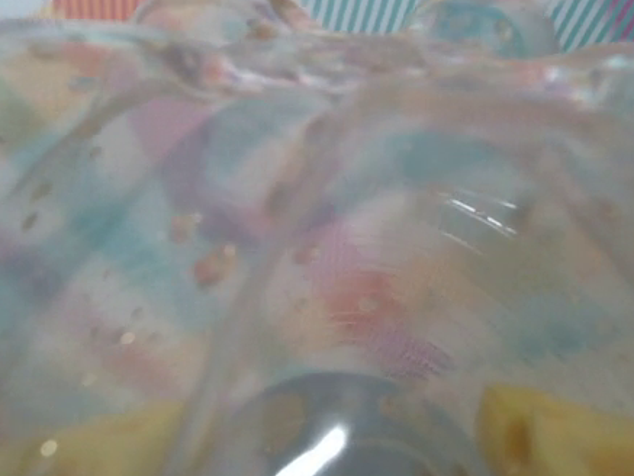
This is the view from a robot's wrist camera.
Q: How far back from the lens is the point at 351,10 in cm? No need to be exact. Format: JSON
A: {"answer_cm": 39}
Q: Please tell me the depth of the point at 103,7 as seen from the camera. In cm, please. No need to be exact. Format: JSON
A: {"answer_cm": 42}
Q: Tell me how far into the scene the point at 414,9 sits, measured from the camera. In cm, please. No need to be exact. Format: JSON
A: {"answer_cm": 38}
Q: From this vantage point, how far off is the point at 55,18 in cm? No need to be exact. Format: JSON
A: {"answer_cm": 44}
